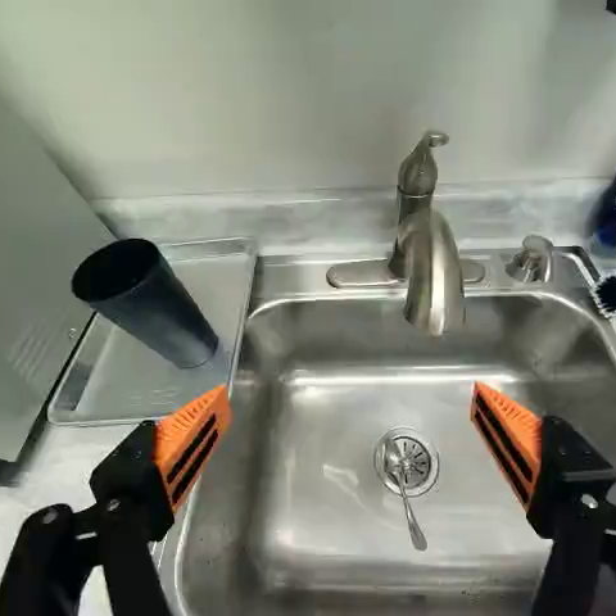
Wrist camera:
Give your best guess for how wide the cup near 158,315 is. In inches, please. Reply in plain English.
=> In reality, the cup near 158,315 is 3.0 inches wide.
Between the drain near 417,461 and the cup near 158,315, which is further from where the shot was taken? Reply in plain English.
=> Given the cup near 158,315 and the drain near 417,461, the farther one from the lens is the drain.
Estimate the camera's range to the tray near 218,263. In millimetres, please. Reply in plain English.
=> The camera is separated from the tray near 218,263 by 551 millimetres.
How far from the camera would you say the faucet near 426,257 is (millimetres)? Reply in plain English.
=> The range from the camera to the faucet near 426,257 is 256 millimetres.
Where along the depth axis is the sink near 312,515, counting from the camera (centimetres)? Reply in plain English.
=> From the lens, the sink near 312,515 is about 50.1 centimetres away.
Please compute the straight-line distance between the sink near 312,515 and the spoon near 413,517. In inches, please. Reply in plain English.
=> The Euclidean distance from the sink near 312,515 to the spoon near 413,517 measures 6.5 inches.
